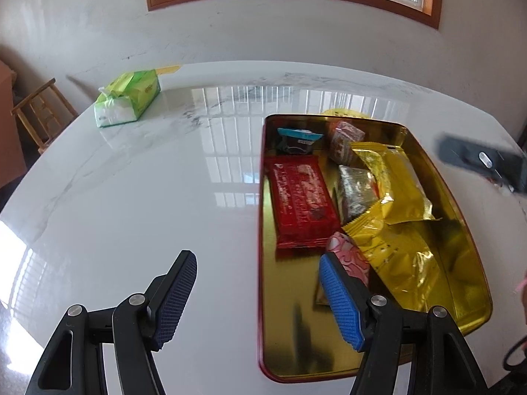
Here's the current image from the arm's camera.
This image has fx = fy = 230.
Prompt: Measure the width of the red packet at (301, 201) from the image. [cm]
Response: Around 5.5 cm.

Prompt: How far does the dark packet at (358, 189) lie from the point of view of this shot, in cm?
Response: Around 18.7 cm.

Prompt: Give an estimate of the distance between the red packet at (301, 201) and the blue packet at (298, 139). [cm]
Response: Around 6.7 cm.

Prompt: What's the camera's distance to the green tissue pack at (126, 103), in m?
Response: Around 0.321 m.

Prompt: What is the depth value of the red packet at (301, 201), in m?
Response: Around 0.199 m.

